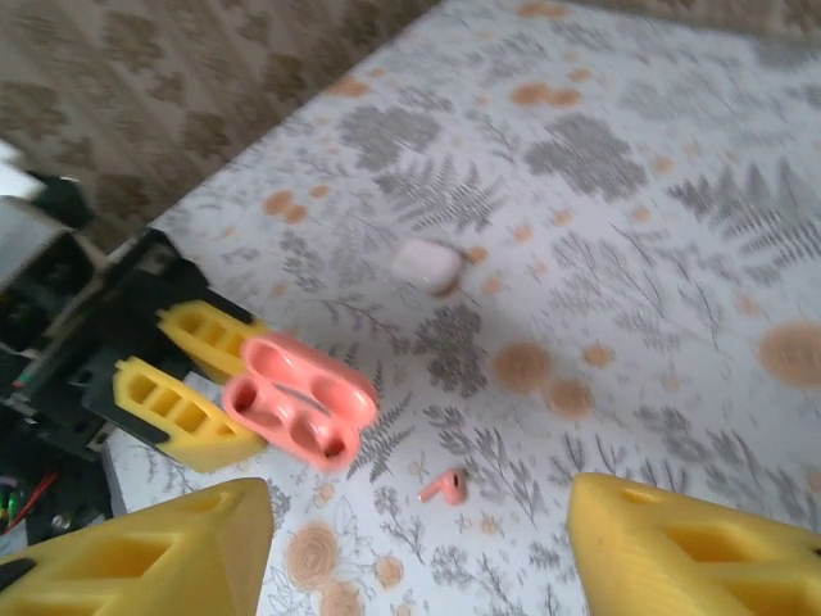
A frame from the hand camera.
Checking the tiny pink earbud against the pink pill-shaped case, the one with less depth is the pink pill-shaped case.
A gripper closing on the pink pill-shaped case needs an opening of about 0.053 m.
